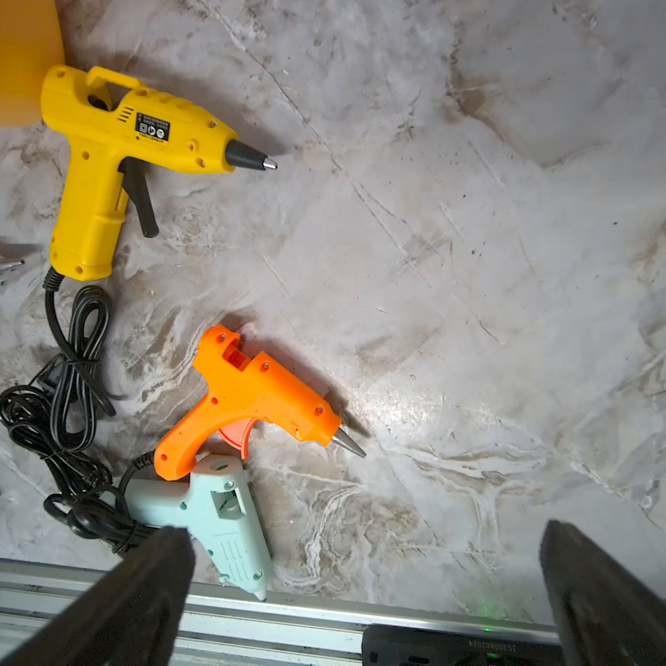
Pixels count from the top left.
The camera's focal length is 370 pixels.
tool tip to the yellow glue gun at pixel <156, 128>, distance please
Measure in m. A rough figure will do.
=> 0.22
Which way is the orange gun at pixel <256, 392> from the gripper, left or right?
=> left
Do I correct left or right to get aligned with the white glue gun at pixel <207, 505>?
=> left
How far ahead of the fingertips, along the approach axis, is the white glue gun at pixel <207, 505> in m? A rough figure will do.
=> 0.12
